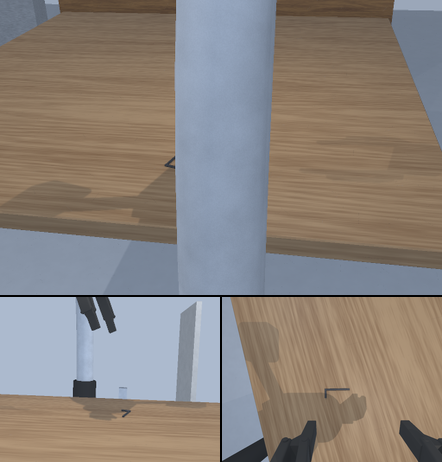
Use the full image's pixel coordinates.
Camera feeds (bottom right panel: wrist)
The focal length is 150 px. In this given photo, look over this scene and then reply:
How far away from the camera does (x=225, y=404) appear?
1.153m

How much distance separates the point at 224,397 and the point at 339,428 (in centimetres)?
119.9

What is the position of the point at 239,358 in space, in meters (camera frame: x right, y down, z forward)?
(-0.731, -0.164, 1.179)

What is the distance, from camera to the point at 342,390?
32.1 centimetres

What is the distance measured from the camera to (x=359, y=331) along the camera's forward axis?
33.0 cm

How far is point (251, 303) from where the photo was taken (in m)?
0.353

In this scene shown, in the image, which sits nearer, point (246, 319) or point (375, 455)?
point (375, 455)

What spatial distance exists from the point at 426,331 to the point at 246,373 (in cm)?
121.2

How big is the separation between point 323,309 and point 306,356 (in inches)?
4.54

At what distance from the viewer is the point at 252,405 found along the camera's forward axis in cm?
113.8

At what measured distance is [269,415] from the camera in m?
0.326

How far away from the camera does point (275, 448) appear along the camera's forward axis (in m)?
0.319

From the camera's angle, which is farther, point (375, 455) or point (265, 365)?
point (265, 365)

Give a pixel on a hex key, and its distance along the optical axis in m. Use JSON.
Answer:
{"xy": [334, 389], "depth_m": 0.318}

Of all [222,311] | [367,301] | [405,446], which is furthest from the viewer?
[222,311]

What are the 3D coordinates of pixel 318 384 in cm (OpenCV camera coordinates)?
(-3.0, 1.0, 32.5)

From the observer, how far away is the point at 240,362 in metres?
1.175

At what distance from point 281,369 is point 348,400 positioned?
0.162 m
